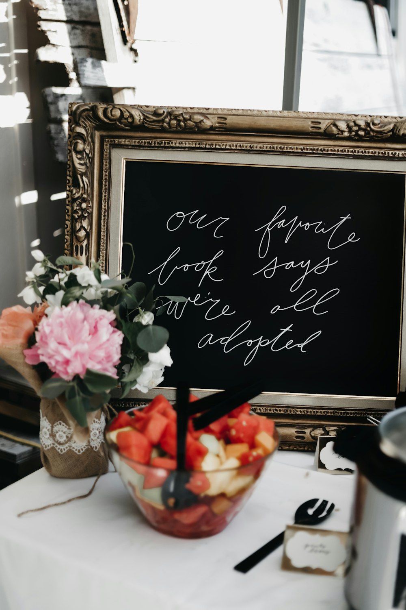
**Estimate the physical length of the place card at (315, 551) from the picture.**
9 cm

**Not the pixel distance, the real one: how far is the black serving spoon at (180, 475) from the black serving fork at (301, 518)?**
24 cm

**What's the length of the vector from the glass bowl at (191, 491) to the twine string at (64, 501)?**
27 cm

